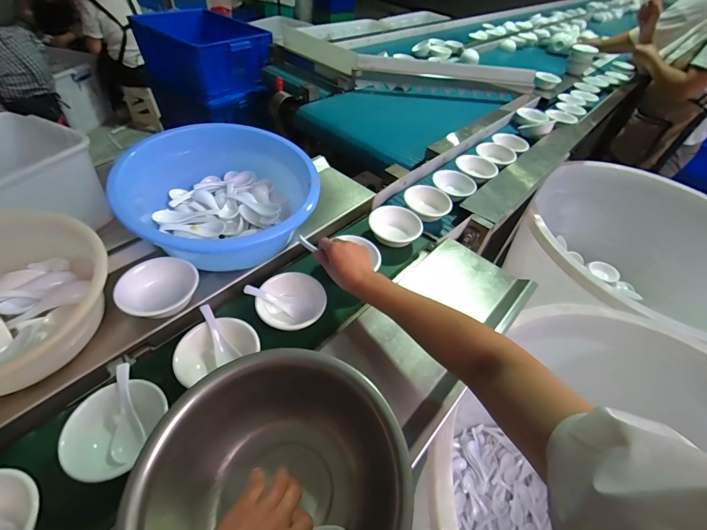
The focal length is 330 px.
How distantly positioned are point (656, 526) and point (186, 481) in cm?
36.8

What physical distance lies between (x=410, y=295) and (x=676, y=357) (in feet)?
2.376

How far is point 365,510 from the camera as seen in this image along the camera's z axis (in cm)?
34.2

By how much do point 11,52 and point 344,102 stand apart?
1.865m

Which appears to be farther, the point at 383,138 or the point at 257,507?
the point at 383,138

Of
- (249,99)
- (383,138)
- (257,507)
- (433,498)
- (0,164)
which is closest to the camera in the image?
(257,507)

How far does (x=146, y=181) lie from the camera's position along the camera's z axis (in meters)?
0.598

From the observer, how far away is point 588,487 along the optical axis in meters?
0.199

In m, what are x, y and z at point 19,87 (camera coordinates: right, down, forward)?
(-1.802, -0.959, 1.786)

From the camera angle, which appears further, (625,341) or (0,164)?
(0,164)

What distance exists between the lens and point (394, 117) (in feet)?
3.919

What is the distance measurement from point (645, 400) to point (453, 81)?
3.989 feet

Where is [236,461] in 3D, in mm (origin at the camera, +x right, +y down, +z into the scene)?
(-136, 230, 387)

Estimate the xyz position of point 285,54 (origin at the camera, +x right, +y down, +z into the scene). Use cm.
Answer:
(-29.4, -90.7, 142.7)

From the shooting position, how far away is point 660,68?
1.261 m

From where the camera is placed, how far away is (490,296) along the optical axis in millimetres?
614

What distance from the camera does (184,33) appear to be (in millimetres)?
1527

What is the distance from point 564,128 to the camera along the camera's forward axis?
1.133 meters

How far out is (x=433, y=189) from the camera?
0.785m

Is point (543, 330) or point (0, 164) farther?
point (0, 164)

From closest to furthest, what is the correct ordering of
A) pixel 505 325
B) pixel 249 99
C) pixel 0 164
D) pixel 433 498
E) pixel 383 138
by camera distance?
pixel 433 498 < pixel 505 325 < pixel 383 138 < pixel 249 99 < pixel 0 164

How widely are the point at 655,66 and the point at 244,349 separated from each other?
1.791 meters

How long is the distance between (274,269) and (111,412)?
1.053 feet
